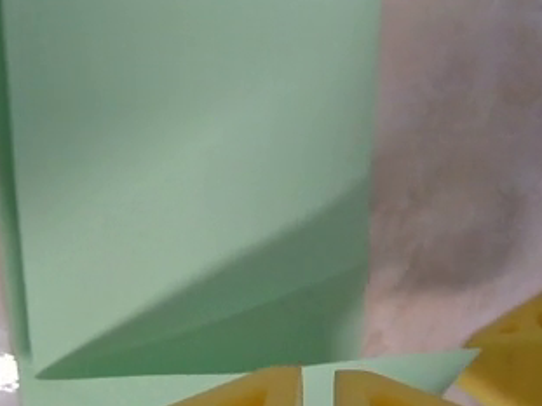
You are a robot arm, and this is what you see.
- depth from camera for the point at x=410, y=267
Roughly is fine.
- 21 centimeters
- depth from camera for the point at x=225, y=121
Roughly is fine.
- 15 centimeters
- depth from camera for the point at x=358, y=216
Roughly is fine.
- 19 centimeters
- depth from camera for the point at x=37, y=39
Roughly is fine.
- 11 centimeters
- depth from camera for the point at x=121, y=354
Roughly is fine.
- 14 centimeters
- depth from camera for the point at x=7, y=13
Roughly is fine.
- 11 centimeters
